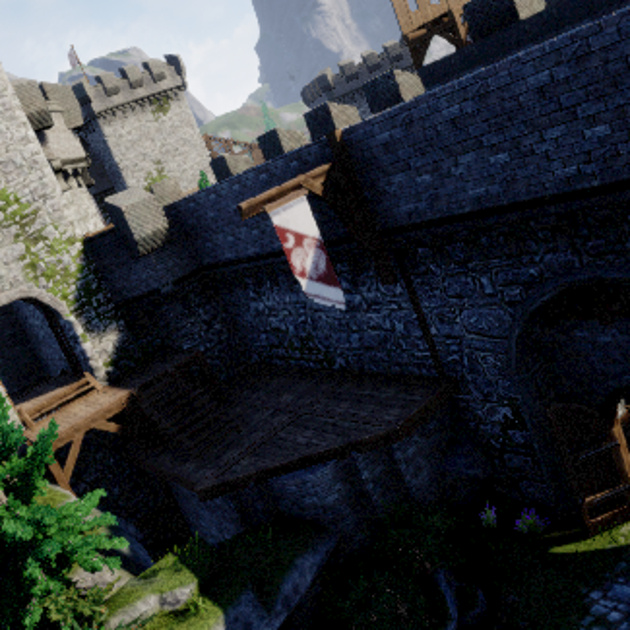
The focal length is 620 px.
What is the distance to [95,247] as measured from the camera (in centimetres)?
2132

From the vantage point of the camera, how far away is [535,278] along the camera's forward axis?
1367cm

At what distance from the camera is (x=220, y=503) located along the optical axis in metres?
17.2

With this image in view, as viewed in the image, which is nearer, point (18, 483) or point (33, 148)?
point (18, 483)

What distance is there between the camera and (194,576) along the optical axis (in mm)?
13388

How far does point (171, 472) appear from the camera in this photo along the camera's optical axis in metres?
17.5

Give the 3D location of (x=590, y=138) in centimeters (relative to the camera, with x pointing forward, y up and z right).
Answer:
(1108, 301, 461)

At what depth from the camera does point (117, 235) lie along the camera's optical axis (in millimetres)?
21231

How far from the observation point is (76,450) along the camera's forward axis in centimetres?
1833

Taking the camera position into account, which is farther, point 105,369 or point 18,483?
point 105,369

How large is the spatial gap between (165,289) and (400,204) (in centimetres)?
1035

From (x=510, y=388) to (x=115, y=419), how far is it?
12.9 metres

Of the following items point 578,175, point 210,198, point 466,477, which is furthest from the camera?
point 210,198

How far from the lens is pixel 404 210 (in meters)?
14.7

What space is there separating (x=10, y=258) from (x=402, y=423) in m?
13.8

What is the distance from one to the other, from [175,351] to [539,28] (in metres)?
15.0

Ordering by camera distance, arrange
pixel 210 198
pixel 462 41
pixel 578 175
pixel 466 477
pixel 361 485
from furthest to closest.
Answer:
pixel 462 41 > pixel 210 198 > pixel 466 477 > pixel 361 485 > pixel 578 175

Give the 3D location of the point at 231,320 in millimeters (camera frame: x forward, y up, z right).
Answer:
(24048, -208, -3371)

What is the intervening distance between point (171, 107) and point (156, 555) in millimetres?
48586

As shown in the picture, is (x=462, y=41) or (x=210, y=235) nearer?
(x=210, y=235)

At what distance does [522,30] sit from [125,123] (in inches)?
1888

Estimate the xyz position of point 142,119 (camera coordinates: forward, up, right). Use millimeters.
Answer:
(56667, 18400, -16389)

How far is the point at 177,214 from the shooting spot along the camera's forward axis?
73.2 ft
